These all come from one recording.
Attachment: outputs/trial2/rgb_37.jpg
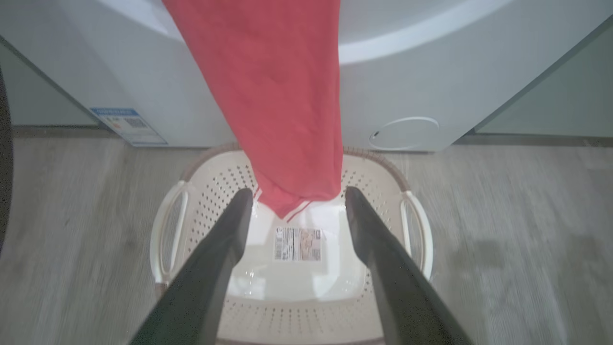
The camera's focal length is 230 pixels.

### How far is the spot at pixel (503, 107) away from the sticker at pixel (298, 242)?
approximately 420mm

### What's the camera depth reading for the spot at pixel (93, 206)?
approximately 448mm

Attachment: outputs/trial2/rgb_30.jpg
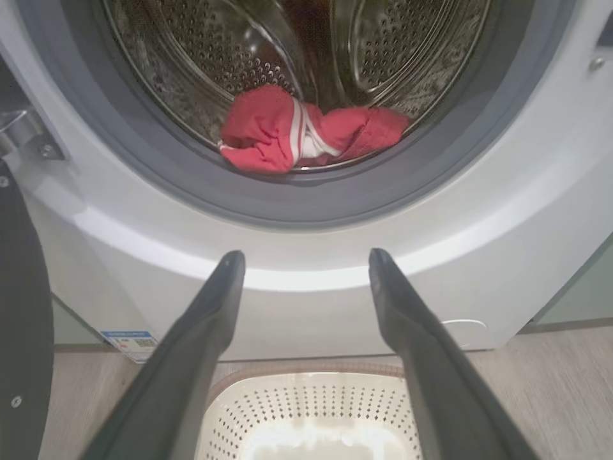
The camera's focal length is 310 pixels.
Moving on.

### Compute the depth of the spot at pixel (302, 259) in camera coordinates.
approximately 357mm

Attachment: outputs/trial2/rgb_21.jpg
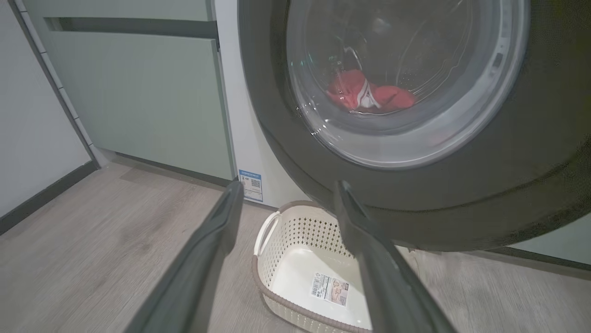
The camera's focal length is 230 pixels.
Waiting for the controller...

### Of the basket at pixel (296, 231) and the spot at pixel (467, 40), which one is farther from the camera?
the basket at pixel (296, 231)

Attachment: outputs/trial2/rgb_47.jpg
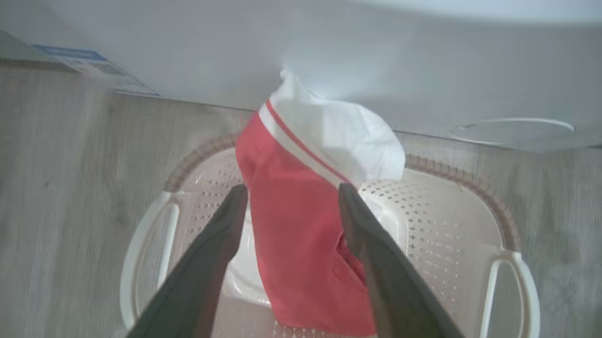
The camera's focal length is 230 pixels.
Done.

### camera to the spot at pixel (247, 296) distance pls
approximately 325mm

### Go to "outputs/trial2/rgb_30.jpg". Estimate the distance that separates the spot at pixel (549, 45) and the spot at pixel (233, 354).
approximately 528mm

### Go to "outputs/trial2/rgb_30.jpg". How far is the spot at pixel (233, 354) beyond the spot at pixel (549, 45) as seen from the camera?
approximately 304mm

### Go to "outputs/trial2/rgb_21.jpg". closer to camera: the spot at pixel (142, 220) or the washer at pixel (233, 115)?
the washer at pixel (233, 115)

